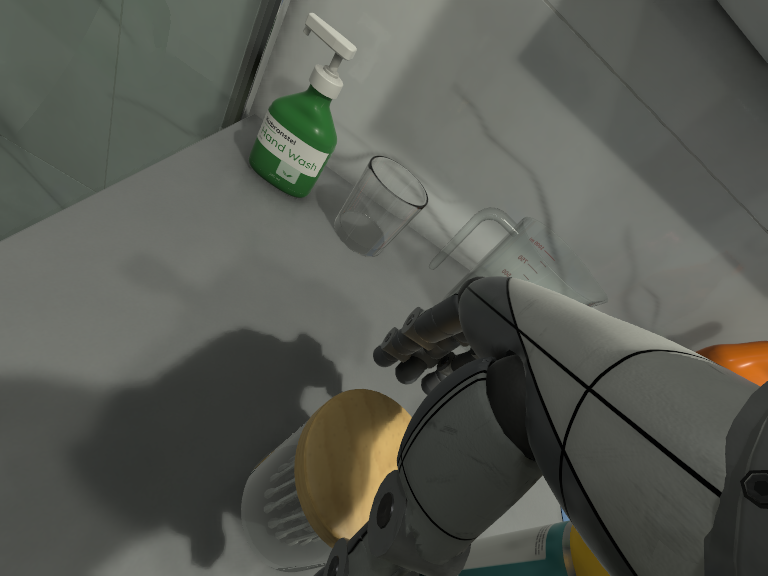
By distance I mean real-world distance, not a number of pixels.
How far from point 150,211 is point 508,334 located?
12.31 inches

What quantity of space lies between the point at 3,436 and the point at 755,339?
86.4 cm

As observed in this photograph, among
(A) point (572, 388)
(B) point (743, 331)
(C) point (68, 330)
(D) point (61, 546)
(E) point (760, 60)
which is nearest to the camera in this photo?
(A) point (572, 388)

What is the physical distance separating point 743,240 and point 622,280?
14.2cm

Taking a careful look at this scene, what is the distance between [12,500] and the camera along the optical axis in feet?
0.523

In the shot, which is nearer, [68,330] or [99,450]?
[99,450]

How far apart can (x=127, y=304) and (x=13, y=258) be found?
6.6 centimetres

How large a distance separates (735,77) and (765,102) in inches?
1.82

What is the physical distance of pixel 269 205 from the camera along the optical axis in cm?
38.1

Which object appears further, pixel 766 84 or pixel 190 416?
pixel 766 84

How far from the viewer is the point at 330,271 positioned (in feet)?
1.228

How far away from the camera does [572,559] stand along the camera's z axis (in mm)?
165

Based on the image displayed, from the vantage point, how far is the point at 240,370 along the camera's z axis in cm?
25.5

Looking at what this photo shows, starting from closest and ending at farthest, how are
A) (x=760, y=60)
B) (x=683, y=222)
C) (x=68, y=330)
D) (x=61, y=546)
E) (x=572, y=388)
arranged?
1. (x=572, y=388)
2. (x=61, y=546)
3. (x=68, y=330)
4. (x=760, y=60)
5. (x=683, y=222)

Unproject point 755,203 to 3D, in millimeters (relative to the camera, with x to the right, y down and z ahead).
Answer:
(461, -105, 432)

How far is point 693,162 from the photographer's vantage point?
41.7 cm

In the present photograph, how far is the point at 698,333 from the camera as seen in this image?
0.565m

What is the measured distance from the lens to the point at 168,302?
0.254 metres

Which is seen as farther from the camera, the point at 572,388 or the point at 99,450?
the point at 99,450

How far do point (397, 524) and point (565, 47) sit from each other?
467mm

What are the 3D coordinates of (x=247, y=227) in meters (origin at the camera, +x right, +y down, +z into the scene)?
(-0.135, -0.060, 0.343)

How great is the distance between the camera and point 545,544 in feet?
0.591

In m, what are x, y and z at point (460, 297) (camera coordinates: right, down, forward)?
(0.031, 0.004, 0.142)
